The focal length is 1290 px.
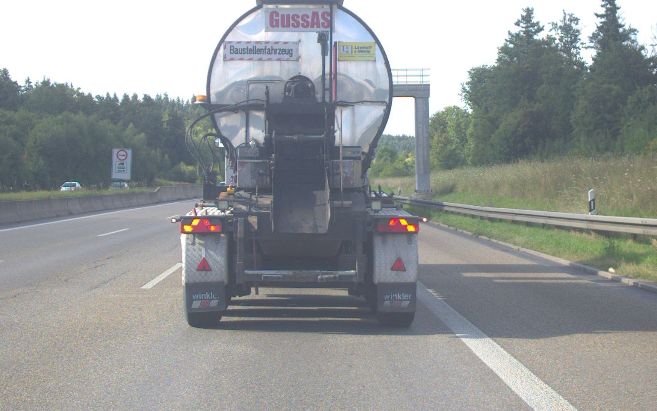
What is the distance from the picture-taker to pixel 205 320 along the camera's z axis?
13222 mm

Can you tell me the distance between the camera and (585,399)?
9.23 m

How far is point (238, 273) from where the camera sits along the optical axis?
1321cm

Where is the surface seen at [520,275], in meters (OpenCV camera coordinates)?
(3.21, 1.17, 21.61)

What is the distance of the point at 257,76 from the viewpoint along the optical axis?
13.6 meters

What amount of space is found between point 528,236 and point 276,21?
19906mm

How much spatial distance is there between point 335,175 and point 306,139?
1.57ft

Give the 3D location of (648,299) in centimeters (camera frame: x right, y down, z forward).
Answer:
(435, 127, 1759)

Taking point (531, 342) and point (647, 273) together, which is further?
point (647, 273)

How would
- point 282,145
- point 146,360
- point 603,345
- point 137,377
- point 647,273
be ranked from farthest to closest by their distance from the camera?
point 647,273
point 282,145
point 603,345
point 146,360
point 137,377

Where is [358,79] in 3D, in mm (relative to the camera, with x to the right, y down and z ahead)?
(317, -1326, 13680)

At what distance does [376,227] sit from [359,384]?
3.32 metres

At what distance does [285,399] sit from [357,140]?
5293 millimetres

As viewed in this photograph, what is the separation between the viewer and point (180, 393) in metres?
9.46

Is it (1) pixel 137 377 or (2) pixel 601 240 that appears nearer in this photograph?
(1) pixel 137 377

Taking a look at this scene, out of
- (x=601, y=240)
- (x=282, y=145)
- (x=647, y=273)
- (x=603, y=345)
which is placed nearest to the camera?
(x=603, y=345)

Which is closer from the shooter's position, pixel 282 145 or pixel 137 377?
pixel 137 377

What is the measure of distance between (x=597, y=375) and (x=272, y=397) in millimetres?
2776

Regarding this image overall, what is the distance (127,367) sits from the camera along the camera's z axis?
10.8 metres

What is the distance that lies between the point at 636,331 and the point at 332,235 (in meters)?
3.44

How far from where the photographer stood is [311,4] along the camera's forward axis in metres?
13.6

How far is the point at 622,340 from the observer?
505 inches

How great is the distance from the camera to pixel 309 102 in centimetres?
1345
